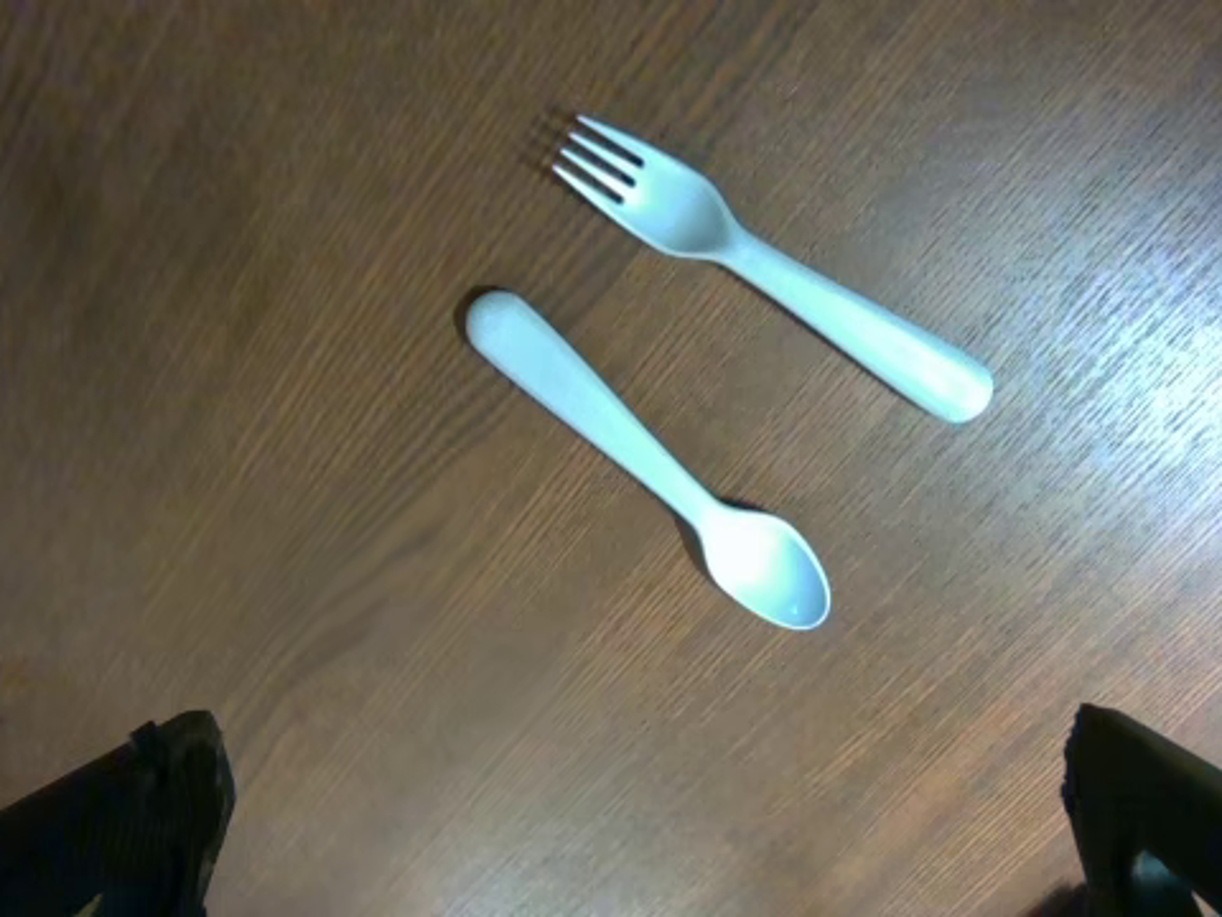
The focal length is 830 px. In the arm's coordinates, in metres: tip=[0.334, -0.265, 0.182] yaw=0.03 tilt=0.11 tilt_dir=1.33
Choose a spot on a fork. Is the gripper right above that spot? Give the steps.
Fork: pixel (660, 199)
Where the gripper would land: (614, 376)
Error right in the picture ≈ 0.014 m
Error up in the picture ≈ 0.057 m
Picture right, in the arm's axes = (cos(yaw), sin(yaw)) = (cos(0.03), sin(0.03)) = (1.000, 0.030)
Picture up, in the arm's axes = (-sin(yaw), cos(yaw)) = (-0.030, 1.000)
Move = error right × picture right + error up × picture up = 0.014 × (1.000, 0.030) + 0.057 × (-0.030, 1.000) = (0.012, 0.057) m
New position = tip + move = (0.334, -0.265) + (0.012, 0.057) = (0.346, -0.208) m
Distance to move = √(0.012² + 0.057²) = 0.058 m
Lined up (within 0.02 m)? 0.058 ≥ 0.02, so no
